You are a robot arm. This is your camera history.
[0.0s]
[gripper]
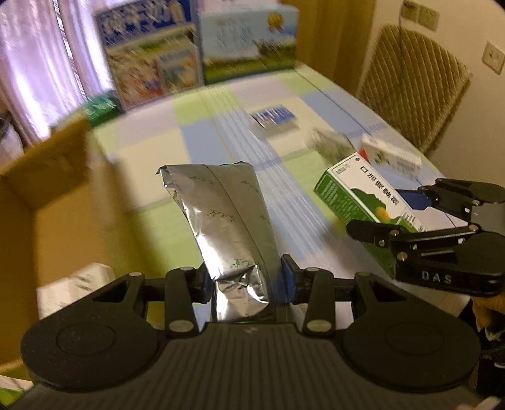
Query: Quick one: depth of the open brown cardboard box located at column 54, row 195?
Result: 13.3 inches
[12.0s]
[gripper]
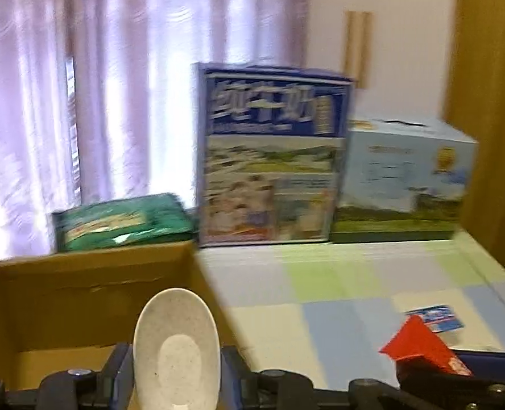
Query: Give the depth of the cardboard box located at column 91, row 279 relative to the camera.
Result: 16.0 inches
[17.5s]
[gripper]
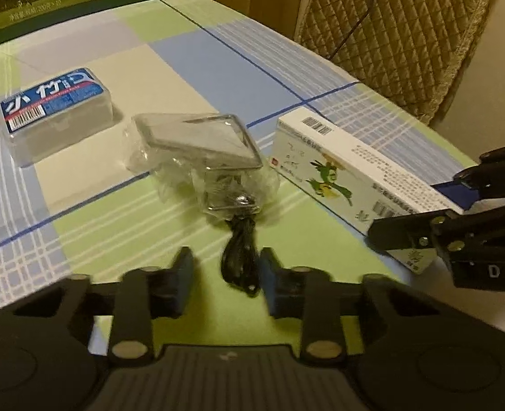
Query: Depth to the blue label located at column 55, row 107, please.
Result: 7.5 inches
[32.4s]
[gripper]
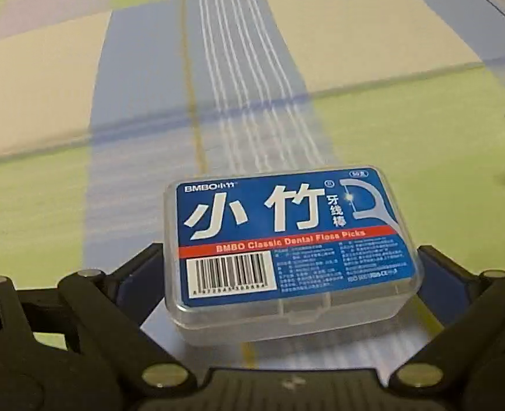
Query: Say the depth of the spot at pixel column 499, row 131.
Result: 9.7 inches
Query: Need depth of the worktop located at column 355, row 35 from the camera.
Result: 12.5 inches
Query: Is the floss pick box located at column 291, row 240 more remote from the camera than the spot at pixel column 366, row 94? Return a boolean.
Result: false
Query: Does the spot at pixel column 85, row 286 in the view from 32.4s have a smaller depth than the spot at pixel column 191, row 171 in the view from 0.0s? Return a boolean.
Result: true
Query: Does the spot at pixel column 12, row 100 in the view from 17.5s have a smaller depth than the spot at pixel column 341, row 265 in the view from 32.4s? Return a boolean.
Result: false
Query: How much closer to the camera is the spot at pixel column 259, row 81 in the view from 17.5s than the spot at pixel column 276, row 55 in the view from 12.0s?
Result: 47.4 inches
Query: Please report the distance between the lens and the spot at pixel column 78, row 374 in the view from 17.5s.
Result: 2.0 inches
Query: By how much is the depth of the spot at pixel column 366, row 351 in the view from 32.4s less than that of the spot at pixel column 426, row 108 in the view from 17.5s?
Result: 17.9 inches
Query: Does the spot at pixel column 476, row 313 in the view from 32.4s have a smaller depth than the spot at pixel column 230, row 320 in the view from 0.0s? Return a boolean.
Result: true
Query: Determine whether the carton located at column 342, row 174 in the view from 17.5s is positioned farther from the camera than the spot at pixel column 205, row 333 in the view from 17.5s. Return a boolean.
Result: true
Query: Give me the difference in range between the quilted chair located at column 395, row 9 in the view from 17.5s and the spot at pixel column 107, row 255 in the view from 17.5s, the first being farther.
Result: 16.1 inches
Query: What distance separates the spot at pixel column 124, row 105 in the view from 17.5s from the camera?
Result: 9.8 inches
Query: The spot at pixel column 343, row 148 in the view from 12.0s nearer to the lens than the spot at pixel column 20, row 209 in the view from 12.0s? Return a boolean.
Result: true
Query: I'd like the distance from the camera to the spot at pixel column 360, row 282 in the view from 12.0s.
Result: 24.8 inches
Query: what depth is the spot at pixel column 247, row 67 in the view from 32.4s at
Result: 11.8 inches
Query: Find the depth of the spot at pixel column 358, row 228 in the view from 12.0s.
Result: 28.5 inches
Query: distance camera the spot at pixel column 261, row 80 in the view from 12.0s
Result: 22.5 inches
